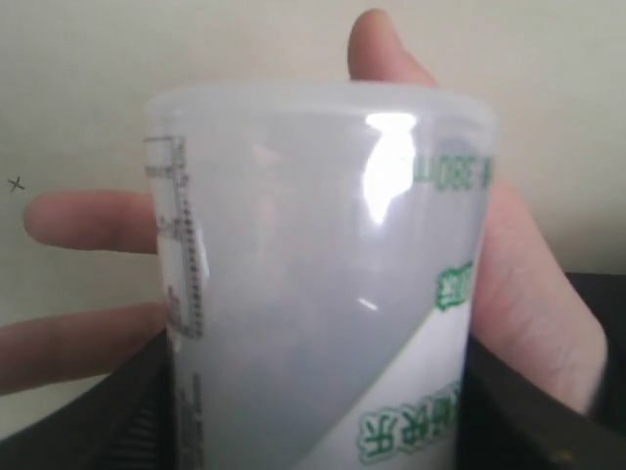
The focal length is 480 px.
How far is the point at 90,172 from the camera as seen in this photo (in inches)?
9.10

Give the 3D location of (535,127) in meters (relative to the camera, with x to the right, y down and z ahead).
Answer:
(0.087, -0.034, 0.188)

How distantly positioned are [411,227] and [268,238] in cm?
2.0

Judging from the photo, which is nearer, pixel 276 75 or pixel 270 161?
pixel 270 161

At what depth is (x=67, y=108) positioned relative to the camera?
23.0 cm

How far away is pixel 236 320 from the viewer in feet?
0.227

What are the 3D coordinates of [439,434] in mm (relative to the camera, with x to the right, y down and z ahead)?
(21, 35, 78)

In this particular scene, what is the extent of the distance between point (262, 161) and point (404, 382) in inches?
1.52

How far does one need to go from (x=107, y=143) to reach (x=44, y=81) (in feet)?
0.141

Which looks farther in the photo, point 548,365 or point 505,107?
point 505,107

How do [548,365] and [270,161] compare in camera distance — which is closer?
[270,161]

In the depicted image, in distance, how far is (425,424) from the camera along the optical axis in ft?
0.246

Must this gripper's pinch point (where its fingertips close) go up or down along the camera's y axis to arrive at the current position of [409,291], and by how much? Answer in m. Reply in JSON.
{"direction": "up", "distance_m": 0.023}

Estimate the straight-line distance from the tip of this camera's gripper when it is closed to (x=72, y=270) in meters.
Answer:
0.168

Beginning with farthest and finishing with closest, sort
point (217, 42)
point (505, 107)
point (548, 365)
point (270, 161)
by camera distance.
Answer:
point (217, 42) → point (505, 107) → point (548, 365) → point (270, 161)

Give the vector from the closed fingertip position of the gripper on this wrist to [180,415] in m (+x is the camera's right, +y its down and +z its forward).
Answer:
(-0.024, 0.000, -0.037)

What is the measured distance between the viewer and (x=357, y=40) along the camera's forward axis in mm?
129

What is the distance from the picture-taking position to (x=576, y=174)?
187 millimetres

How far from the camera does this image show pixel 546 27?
7.26 inches

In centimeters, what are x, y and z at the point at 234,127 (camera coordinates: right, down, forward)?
(-1.0, -1.2, 6.5)

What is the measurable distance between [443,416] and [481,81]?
0.148 m

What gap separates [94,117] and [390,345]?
204 mm

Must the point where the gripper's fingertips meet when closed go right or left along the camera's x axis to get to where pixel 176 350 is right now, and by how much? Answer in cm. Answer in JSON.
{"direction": "left", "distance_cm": 2.4}

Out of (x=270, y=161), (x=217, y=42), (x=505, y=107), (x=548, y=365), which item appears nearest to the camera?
(x=270, y=161)

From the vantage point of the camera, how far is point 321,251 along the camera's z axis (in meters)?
0.067

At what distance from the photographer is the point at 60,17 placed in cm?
22.6

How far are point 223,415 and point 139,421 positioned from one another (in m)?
0.014
